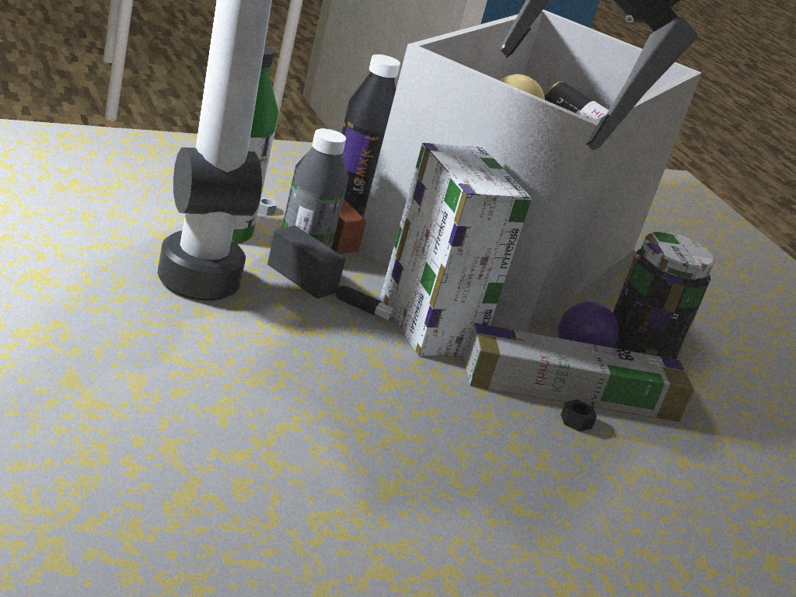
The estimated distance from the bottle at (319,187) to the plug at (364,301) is 0.117 m.
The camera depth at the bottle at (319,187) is 1.131 m.
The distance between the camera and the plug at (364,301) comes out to 1.112 m.
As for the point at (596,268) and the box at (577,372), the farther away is the point at (596,268).
